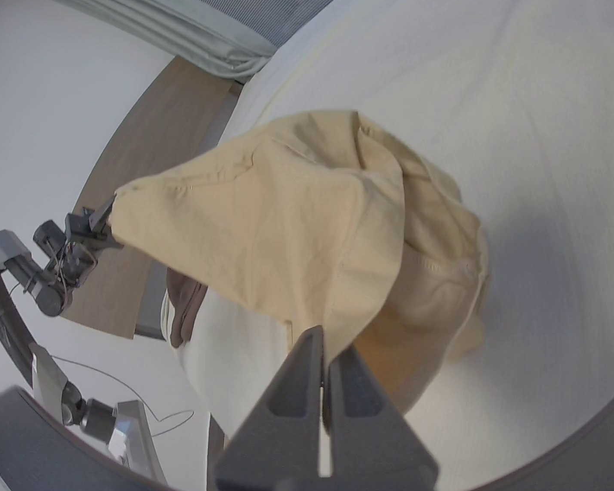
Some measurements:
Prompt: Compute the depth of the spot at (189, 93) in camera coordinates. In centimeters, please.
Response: around 96.1 centimeters

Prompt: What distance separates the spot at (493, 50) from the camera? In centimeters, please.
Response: around 11.2 centimeters

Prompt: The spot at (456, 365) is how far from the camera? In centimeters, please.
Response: around 10.8 centimeters

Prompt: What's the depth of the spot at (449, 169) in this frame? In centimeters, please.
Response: around 13.9 centimeters

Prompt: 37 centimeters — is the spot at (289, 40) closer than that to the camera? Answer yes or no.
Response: no

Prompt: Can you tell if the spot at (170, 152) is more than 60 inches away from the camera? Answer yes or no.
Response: no

